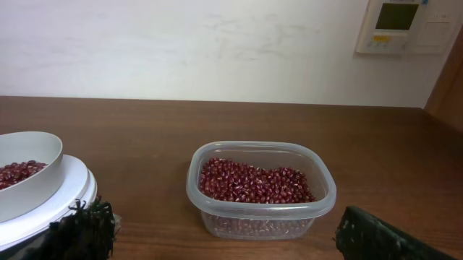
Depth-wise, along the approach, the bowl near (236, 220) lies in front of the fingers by 0.111 meters.
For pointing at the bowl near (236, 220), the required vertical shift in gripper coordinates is down.
